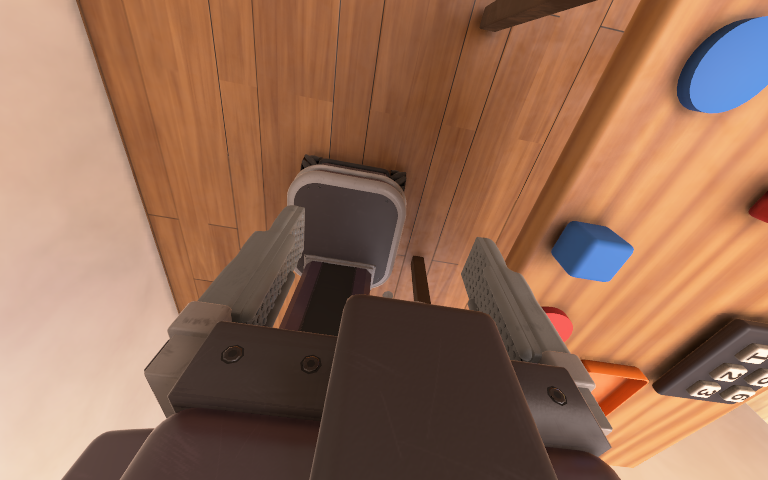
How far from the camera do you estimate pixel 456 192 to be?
113.0 centimetres

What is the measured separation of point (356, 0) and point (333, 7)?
0.235 feet

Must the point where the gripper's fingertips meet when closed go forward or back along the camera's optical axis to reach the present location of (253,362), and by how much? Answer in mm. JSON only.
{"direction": "back", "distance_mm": 96}

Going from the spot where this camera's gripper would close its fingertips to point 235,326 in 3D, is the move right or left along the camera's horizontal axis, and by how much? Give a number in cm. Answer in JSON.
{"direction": "left", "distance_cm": 3.9}

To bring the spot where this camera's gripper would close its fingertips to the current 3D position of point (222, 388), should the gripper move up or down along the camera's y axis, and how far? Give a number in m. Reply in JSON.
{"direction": "down", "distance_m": 0.029}

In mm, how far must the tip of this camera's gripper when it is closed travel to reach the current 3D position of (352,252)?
856

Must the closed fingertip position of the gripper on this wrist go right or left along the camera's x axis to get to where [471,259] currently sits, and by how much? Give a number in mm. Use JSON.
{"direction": "right", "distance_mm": 47}

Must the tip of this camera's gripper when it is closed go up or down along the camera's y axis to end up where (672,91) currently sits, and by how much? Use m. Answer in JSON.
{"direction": "up", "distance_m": 0.147}

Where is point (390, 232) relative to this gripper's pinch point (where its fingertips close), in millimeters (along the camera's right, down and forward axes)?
(20, -28, 797)

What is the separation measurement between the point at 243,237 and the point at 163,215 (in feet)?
1.14

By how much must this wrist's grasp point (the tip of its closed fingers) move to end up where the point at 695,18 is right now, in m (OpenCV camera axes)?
(0.270, -0.195, 0.083)

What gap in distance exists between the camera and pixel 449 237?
1.25m

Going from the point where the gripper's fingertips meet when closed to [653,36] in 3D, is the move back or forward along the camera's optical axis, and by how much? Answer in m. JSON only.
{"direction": "forward", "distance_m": 0.093}

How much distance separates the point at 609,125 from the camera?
11.40 inches

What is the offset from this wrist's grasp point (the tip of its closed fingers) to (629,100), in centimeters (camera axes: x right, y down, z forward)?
(24.3, -14.1, 11.8)

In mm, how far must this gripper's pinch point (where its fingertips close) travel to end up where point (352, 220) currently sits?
786

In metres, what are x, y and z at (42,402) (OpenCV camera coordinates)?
(-1.147, 0.546, 0.926)

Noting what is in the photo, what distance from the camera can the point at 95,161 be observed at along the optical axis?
3.179 ft

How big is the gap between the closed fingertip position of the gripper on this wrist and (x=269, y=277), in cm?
7.4

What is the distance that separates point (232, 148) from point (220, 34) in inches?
14.10
